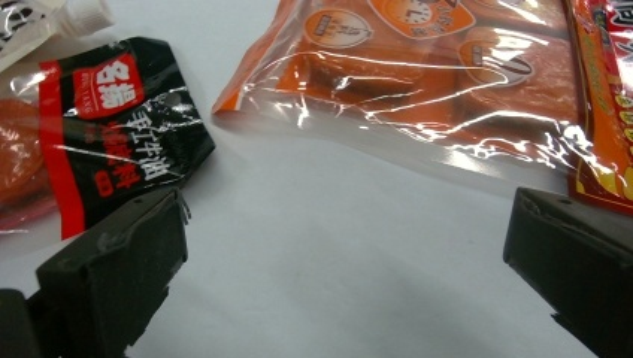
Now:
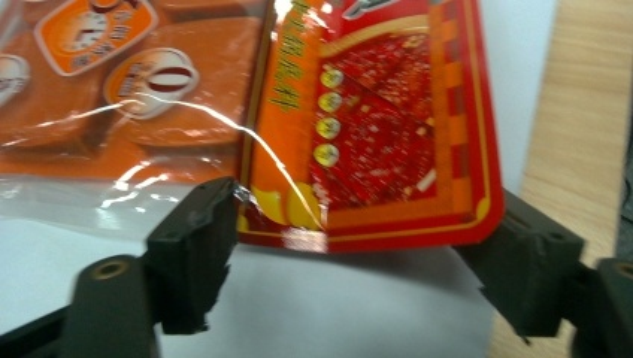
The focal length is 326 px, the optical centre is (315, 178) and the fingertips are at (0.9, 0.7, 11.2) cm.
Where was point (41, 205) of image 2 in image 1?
[368, 132]
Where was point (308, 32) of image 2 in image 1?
[599, 63]
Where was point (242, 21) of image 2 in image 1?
[557, 41]
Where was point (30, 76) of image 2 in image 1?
[373, 30]
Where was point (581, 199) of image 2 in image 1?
out of view
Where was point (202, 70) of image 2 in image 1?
[535, 66]
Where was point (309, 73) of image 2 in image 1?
[608, 94]
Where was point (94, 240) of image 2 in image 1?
[414, 174]
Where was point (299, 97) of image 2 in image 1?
[607, 107]
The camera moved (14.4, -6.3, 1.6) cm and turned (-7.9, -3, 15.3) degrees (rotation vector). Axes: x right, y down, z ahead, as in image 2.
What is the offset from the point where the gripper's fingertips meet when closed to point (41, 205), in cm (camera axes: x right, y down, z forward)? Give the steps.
Match in image 1: (368, 132)
Lens distortion: small
Without the rotation = (368, 132) rotated by (7.9, 3, -15.3) degrees = (367, 69)
Disparity in x = 367 - 41 = 326 px
Pixels from centre = 367 - 315 = 52 px
Depth = (focal length · move right - pixels from centre · move ahead) / disparity = (326 · 14.4 - 52 · 1.6) / 326 = (4694.4 - 83.2) / 326 = 4611.2 / 326 = 14.1 cm
Right of the camera ≈ -12.0 cm
Down from the camera ≈ 1.2 cm
From the fingertips = (right, down, depth) - fingertips = (-12.0, 1.2, 14.1) - (0.9, 0.7, 11.2) = (-12.9, 0.5, 2.9) cm
Between the fingers? no
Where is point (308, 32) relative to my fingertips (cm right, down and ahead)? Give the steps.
Match in image 1: (599, 63)
Lens distortion: small
Without the rotation = (599, 63) rotated by (7.9, 3, -15.3) degrees = (602, -83)
Disparity in x = 602 - 308 = 294 px
Pixels from centre = 602 - 315 = 287 px
Depth = (focal length · move right - pixels from centre · move ahead) / disparity = (326 · 14.4 - 287 · 1.6) / 294 = (4694.4 - 459.2) / 294 = 4235.2 / 294 = 14.4 cm
Right of the camera = (x - centre x) · depth / focal length = (308 - 315) · 14.4 / 326 = -0.3 cm
Down from the camera = (y - centre y) · depth / focal length = (32 - 178) · 14.4 / 326 = -6.4 cm
From the fingertips = (right, down, depth) - fingertips = (-0.3, -6.4, 14.4) - (0.9, 0.7, 11.2) = (-1.2, -7.1, 3.2) cm
Between the fingers? no
